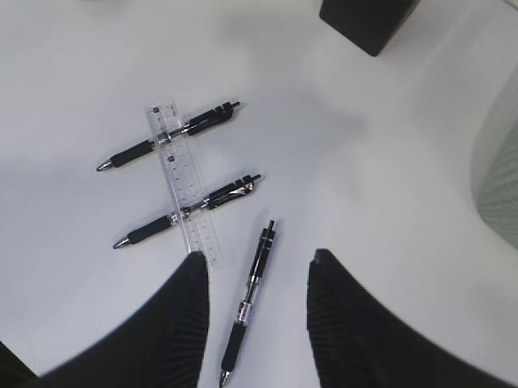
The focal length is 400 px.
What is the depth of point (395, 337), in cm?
7.4
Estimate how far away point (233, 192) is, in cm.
36.7
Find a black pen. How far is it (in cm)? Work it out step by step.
Pixel: (244, 186)
Endpoints: (113, 248), (257, 180)
Span in pixels = sqrt((257 - 113)**2 + (248 - 180)**2) = 159 px
True span ~ 14.4 cm
Depth = focal length * true span / span in pixels = 400 * 14.4 / 159 = 36.2 cm
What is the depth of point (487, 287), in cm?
36.2
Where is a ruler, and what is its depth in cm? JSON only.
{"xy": [186, 186], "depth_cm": 37.4}
